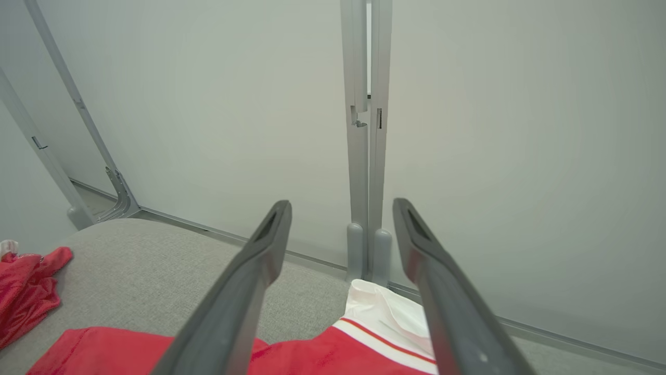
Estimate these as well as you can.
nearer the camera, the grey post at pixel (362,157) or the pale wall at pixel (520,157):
the pale wall
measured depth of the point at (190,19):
50 centimeters
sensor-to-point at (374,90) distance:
42 centimeters
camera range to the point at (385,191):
51 centimeters
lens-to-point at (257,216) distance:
73 centimeters
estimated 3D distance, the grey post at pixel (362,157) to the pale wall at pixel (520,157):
25 centimeters
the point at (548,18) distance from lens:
29 centimeters
